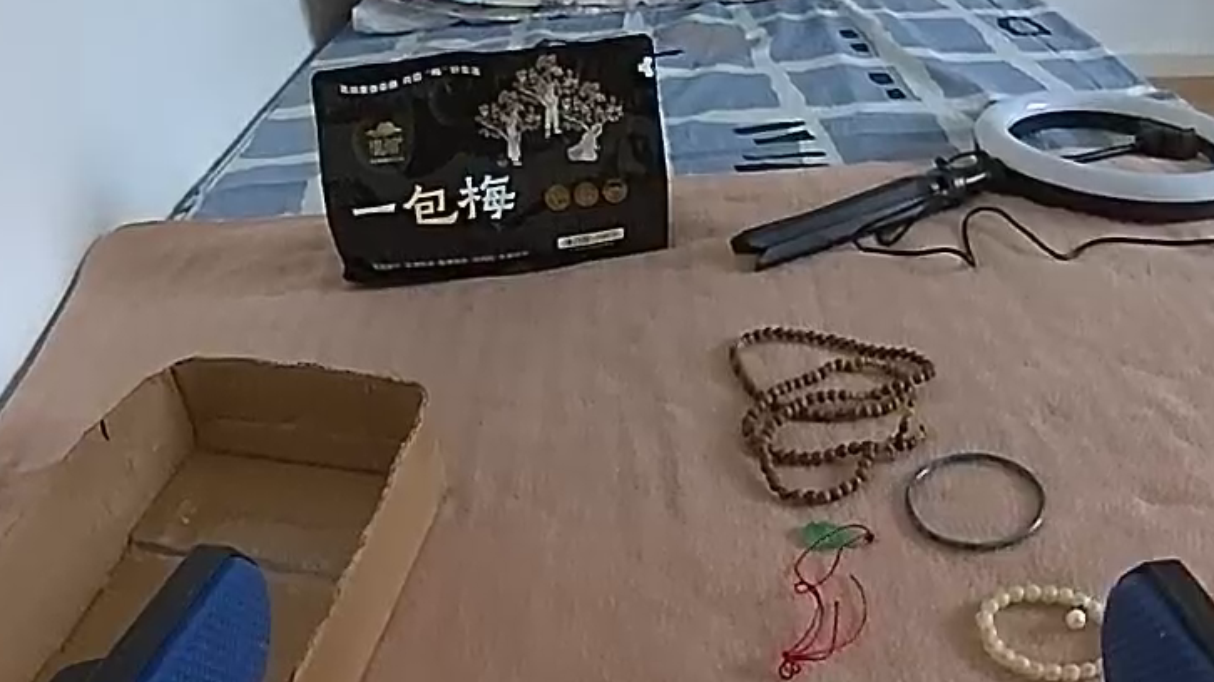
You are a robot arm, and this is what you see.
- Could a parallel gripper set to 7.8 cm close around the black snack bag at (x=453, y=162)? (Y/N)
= N
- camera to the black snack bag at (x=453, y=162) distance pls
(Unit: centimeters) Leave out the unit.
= 68.6
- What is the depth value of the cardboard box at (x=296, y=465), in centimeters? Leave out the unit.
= 52.6
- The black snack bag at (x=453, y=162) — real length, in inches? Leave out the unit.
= 9.3
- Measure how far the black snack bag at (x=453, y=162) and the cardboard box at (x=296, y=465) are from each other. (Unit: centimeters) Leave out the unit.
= 24.6
